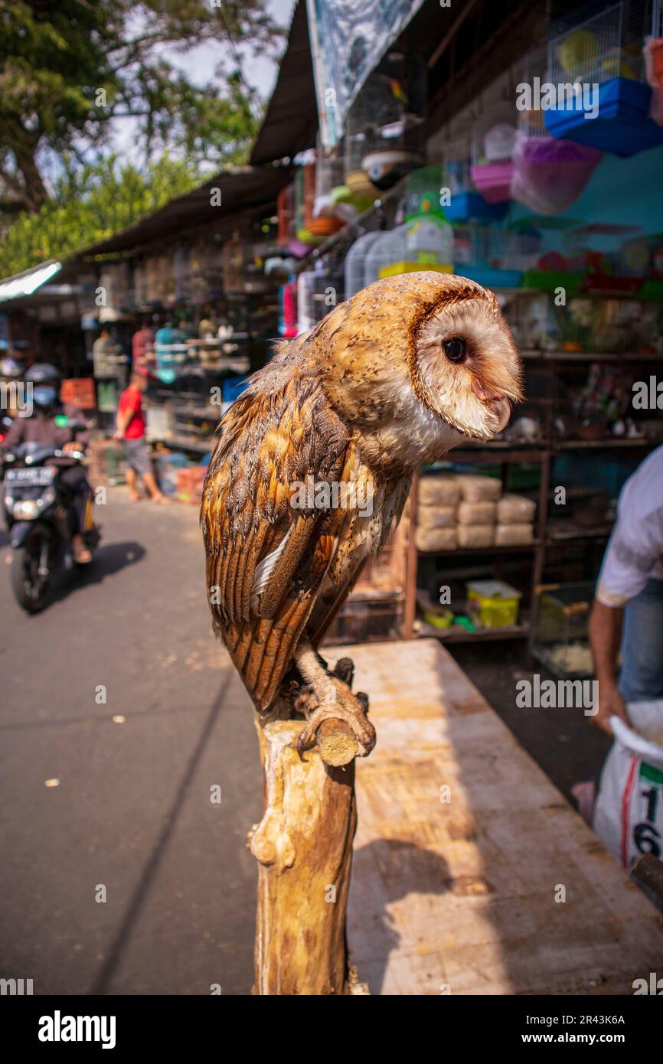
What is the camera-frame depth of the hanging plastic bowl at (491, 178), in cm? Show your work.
Edge pixels: (492, 161), (492, 203)
True size parallel to the image plane ≈ 23.9 cm
Size in the image = 203 − 161 = 42 px
Focal length ≈ 640 px
Depth = focal length × true size ÷ size in the image = 640 × 23.9 ÷ 42 = 364.2 cm
